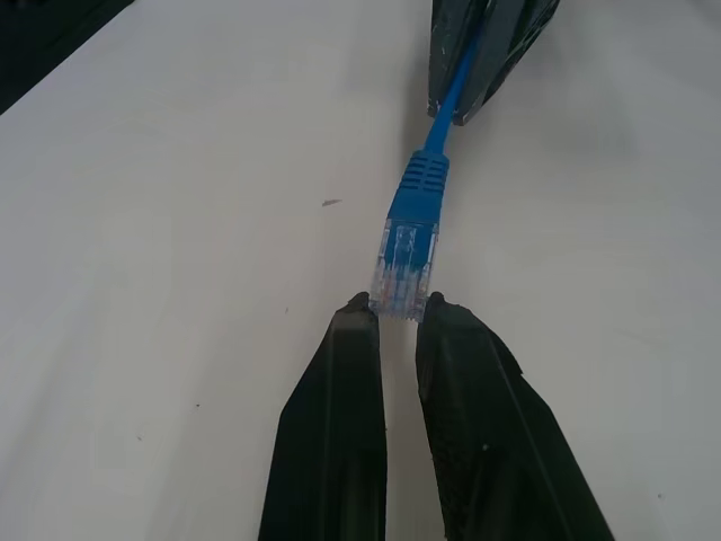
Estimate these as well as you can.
> Compared with the spot at pixel (454, 357), is the spot at pixel (381, 80) farther from the camera? Yes or no?
Yes
> Estimate the distance between the camera and the spot at pixel (85, 301). (Unit: millimetres) A rough figure will do.
I'd estimate 151 millimeters.
> Hey, which is nearer the camera, the spot at pixel (206, 480) or the spot at pixel (629, 124)?
The closer one is the spot at pixel (206, 480).
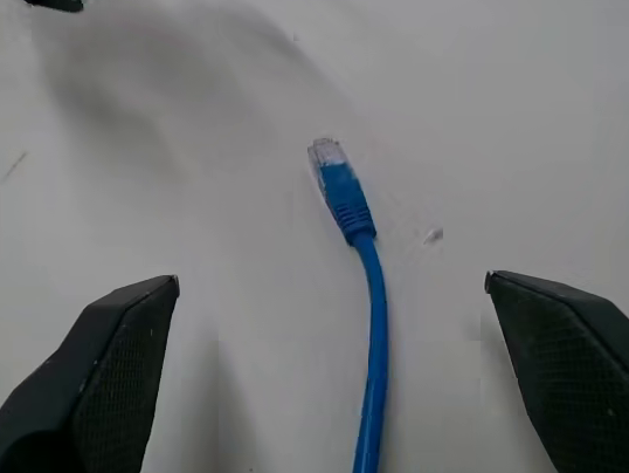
> Compared with the spot at pixel (609, 382), is the spot at pixel (353, 15) farther from the camera? Yes or no?
Yes
> Estimate the distance between the camera and the spot at pixel (522, 321). (Unit: millimetres) A rough figure will do.
I'd estimate 90 millimeters.
> Hey, which is nearer the camera, the spot at pixel (253, 323) or the spot at pixel (227, 160)?
The closer one is the spot at pixel (253, 323).
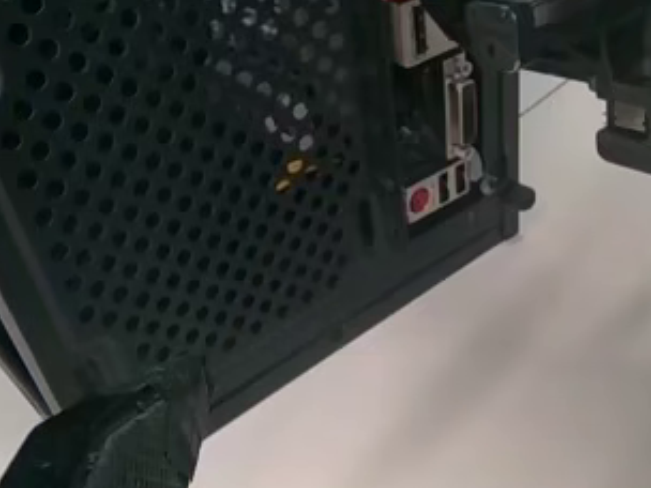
> Compared with the spot at pixel (228, 110), is the spot at pixel (504, 172) farther from the camera? Yes or no?
Yes
> Estimate the distance between the camera and the spot at pixel (50, 465). (Unit: millimetres) A rough figure will do.
I'd estimate 73 millimeters.
> Hey, which is nearer the camera, the spot at pixel (78, 339) or the spot at pixel (50, 28)?
The closer one is the spot at pixel (50, 28).
